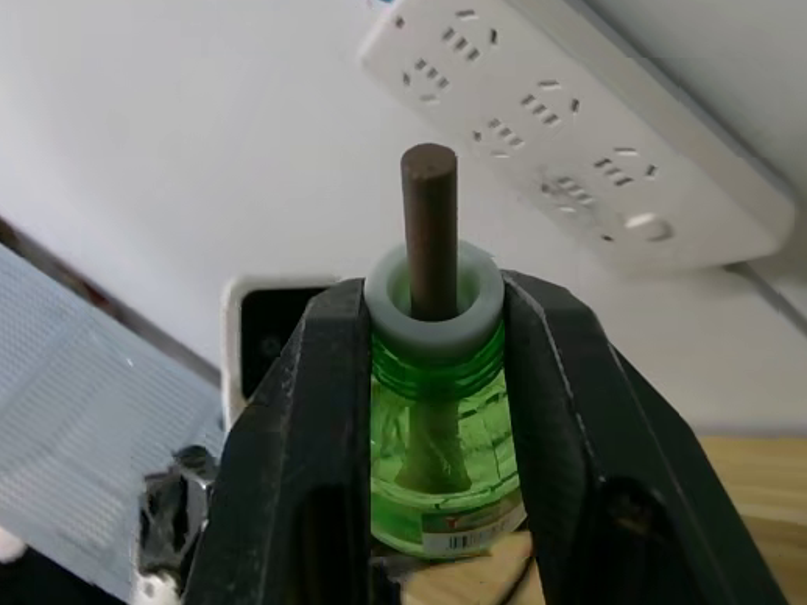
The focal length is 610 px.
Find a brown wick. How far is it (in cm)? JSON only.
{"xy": [429, 223], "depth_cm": 8.0}
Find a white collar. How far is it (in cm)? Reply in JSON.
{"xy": [430, 337], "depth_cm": 8.4}
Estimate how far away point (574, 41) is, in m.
0.208
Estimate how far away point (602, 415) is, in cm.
6.5
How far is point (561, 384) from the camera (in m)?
0.070
